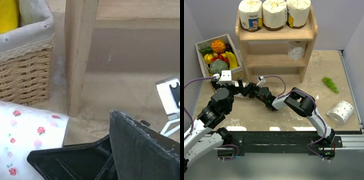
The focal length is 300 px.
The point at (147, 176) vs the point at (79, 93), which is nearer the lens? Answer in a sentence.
The point at (147, 176) is closest.
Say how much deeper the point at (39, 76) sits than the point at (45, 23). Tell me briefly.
87 millimeters behind.
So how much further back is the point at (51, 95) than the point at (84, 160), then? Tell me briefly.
Roughly 198 millimeters farther from the camera.
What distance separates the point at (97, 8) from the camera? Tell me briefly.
About 284 millimeters from the camera.
